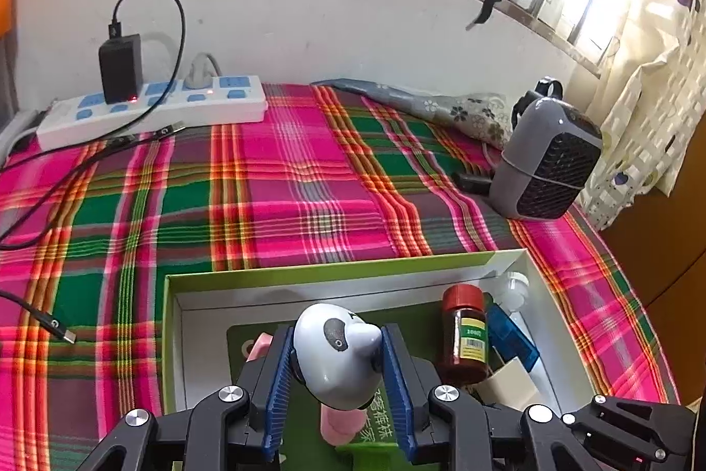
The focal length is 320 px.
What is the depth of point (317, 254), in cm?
21.0
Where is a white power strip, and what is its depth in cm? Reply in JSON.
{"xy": [233, 99], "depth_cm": 27.6}
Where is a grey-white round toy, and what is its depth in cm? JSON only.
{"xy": [336, 346], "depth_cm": 10.7}
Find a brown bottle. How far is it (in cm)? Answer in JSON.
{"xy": [462, 364], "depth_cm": 15.0}
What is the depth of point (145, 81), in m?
0.327
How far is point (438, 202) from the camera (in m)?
0.267
